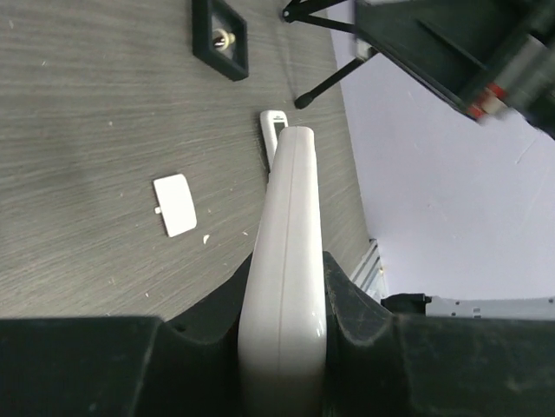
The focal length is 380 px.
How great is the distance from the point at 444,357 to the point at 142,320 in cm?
2.7

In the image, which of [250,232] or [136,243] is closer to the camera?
[136,243]

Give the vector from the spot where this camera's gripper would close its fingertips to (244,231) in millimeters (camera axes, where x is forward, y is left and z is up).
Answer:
(264, 40, -7)

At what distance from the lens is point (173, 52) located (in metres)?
0.349

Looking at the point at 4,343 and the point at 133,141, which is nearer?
the point at 4,343

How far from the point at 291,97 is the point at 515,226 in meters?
0.518

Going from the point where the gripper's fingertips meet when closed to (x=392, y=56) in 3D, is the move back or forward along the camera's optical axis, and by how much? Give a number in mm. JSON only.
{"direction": "forward", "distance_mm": 70}

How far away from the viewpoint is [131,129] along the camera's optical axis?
0.977 feet

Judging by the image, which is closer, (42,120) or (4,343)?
(4,343)

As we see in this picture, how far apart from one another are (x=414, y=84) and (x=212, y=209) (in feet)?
1.798

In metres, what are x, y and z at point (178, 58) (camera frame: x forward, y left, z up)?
(0.353, 0.092, 0.139)

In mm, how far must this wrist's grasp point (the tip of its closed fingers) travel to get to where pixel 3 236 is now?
168

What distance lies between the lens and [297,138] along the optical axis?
15.2 centimetres

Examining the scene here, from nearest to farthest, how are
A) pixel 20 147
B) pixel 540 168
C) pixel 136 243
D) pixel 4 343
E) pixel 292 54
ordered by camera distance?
pixel 4 343 → pixel 20 147 → pixel 136 243 → pixel 292 54 → pixel 540 168

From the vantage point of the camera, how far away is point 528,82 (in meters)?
0.198

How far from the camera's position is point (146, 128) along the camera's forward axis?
1.019 ft

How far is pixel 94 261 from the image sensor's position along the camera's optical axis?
0.846ft

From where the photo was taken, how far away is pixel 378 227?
84.2cm

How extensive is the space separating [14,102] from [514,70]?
28.7 cm

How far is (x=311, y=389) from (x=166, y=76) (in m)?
0.327

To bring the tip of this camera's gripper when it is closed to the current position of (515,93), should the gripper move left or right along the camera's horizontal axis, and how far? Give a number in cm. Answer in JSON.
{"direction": "right", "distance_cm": 12.9}

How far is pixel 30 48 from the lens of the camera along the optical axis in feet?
0.778

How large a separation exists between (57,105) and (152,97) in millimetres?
84

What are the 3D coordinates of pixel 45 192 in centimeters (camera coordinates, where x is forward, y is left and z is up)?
(23.6, 14.3, 1.0)

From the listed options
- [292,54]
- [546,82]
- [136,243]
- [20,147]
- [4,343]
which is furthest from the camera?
[292,54]

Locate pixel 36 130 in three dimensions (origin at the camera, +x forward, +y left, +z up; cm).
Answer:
(23.5, 14.8, 4.8)

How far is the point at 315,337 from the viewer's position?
0.065 meters
